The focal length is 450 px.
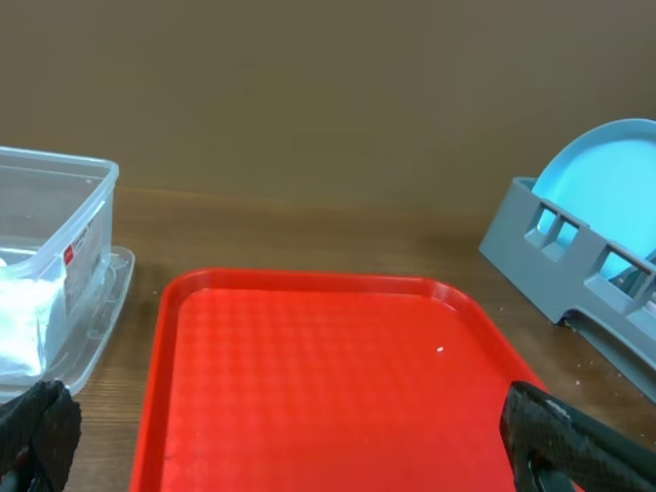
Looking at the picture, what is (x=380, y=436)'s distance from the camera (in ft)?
1.000

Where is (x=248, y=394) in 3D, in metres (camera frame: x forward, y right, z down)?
(0.314, -0.058, 0.106)

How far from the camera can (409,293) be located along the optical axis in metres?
0.469

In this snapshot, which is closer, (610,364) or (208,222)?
(610,364)

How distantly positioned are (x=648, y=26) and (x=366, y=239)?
469 mm

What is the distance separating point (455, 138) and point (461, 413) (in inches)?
16.35

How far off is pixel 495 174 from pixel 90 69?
566mm

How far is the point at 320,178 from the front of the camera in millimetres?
625

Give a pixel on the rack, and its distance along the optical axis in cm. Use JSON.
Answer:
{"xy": [563, 267], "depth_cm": 47.8}

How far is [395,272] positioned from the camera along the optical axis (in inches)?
20.26

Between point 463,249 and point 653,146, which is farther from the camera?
point 463,249

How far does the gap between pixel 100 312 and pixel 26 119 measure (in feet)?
1.042

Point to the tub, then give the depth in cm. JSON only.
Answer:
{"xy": [58, 178], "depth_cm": 37.5}

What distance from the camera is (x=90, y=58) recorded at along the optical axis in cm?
48.9

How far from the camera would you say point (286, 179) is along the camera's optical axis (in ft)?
2.018

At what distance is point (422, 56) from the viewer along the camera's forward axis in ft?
1.879

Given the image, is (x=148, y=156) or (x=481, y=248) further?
(x=481, y=248)

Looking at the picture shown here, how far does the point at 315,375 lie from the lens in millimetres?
344

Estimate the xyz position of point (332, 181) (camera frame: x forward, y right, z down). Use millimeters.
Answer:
(631, 6, -92)
